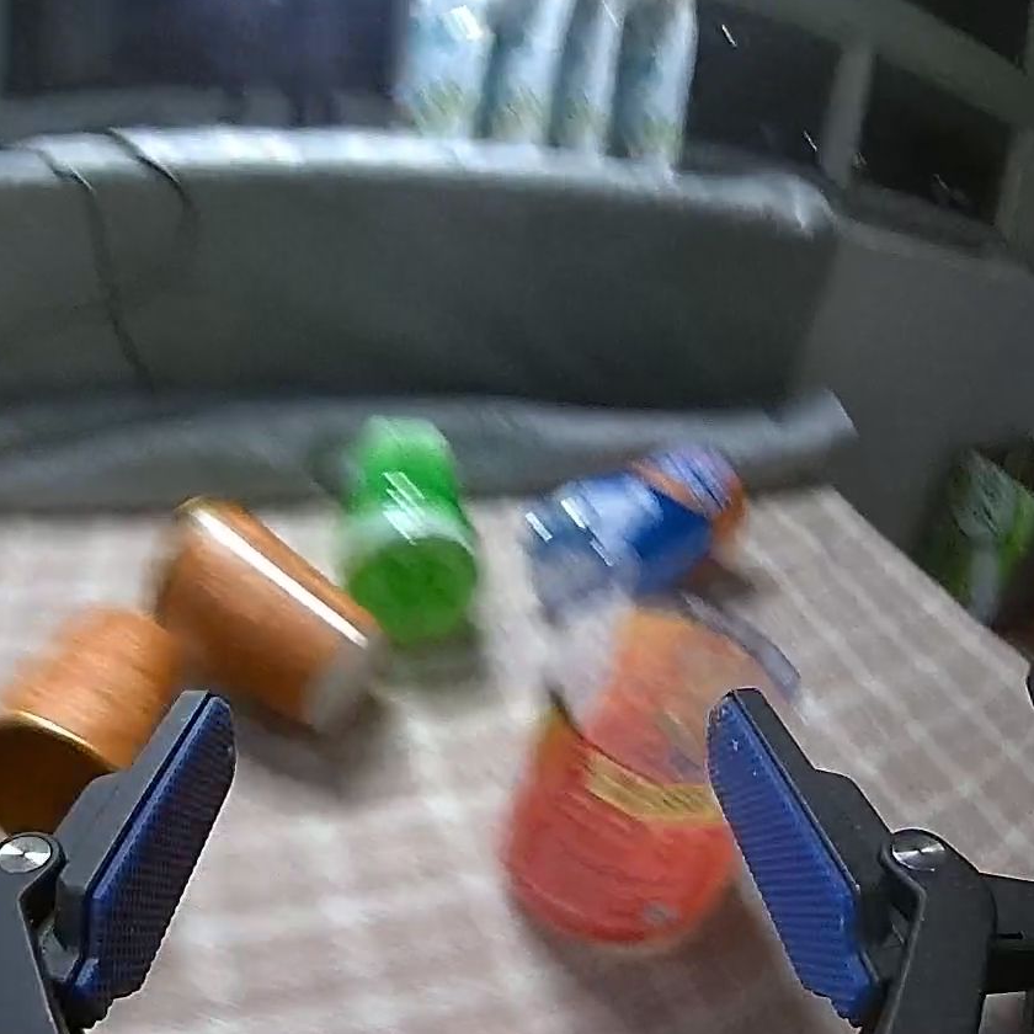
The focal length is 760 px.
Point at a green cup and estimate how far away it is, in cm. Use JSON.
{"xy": [406, 529], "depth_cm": 32.1}
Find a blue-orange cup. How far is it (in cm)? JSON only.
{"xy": [634, 523], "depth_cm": 35.0}
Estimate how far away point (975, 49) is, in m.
1.202
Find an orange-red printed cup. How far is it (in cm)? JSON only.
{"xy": [627, 788], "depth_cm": 18.3}
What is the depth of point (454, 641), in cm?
35.5
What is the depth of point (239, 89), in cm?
101.4
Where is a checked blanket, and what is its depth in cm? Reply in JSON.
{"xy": [362, 971], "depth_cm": 20.6}
